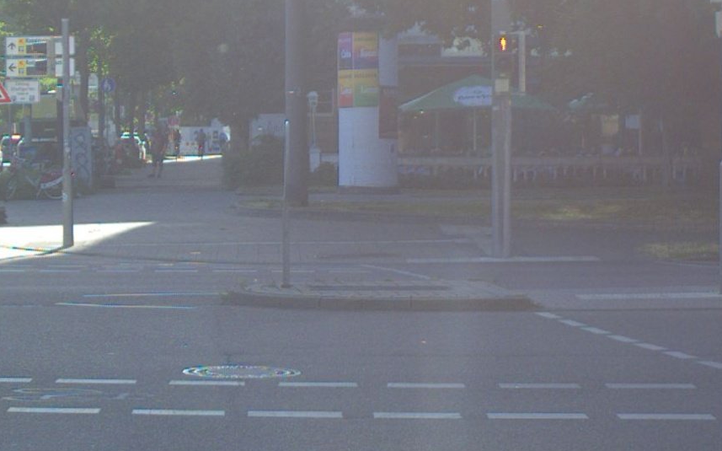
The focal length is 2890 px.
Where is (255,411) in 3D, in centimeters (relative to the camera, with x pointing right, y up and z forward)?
(-61, -107, 1665)

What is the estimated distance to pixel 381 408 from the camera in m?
16.9

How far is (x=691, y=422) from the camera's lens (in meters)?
16.3

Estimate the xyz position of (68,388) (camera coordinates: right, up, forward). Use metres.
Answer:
(-1.81, -1.00, 17.88)

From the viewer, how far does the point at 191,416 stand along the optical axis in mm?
16357

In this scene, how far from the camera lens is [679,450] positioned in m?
15.0

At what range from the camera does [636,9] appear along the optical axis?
47.6 m

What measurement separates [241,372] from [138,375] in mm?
829

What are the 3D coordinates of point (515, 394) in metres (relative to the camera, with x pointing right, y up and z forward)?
(0.95, -1.04, 17.89)

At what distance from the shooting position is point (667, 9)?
146 ft

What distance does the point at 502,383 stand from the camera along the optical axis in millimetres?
18560

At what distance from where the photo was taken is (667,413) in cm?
1687

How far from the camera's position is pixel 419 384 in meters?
18.4
